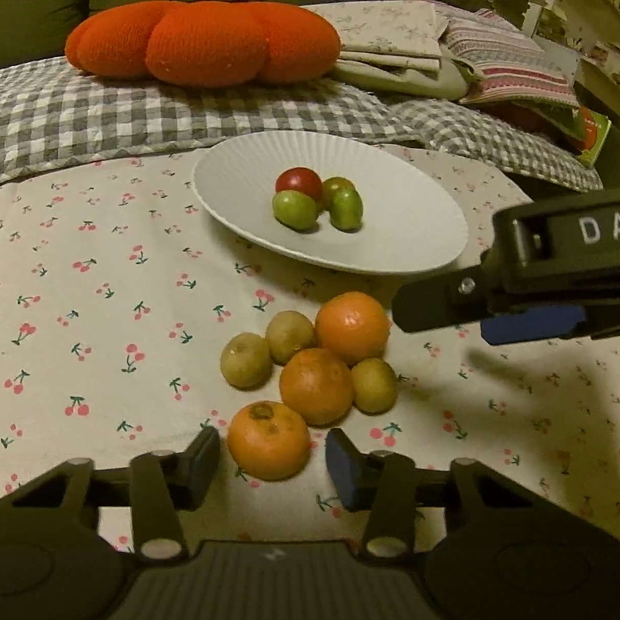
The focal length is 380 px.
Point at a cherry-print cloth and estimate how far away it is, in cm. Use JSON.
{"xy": [48, 319], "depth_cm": 20.8}
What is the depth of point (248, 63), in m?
0.321
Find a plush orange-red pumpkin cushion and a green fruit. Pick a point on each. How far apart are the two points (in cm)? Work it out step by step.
Plush orange-red pumpkin cushion: pixel (208, 42), depth ~ 29.1 cm
Green fruit: pixel (297, 210), depth ~ 26.2 cm
Difference in the image plane ~ 22.1 cm
Depth difference = 29.1 - 26.2 = 2.9 cm
Distance = sqrt(difference in the image plane**2 + depth difference**2) = sqrt(22.1**2 + 2.9**2) = 22.3 cm
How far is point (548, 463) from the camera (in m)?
0.182
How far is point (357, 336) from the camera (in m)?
0.193
